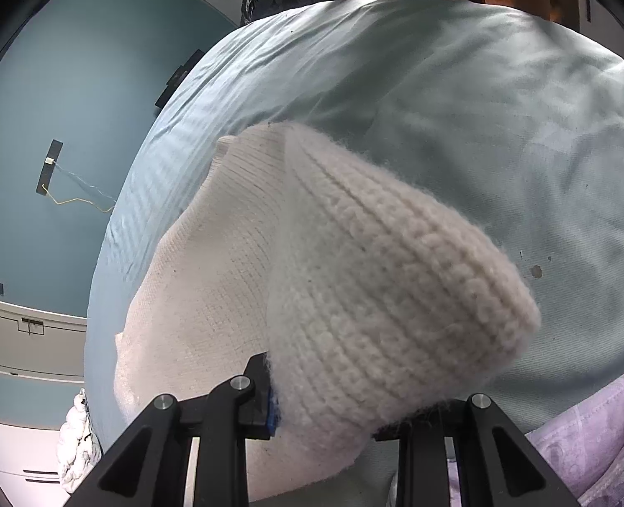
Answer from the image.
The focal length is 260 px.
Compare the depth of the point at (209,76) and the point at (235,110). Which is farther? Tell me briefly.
Looks like the point at (209,76).
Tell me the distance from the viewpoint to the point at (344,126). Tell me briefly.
Looks like 21.9cm.
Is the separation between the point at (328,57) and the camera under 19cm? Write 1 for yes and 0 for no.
0
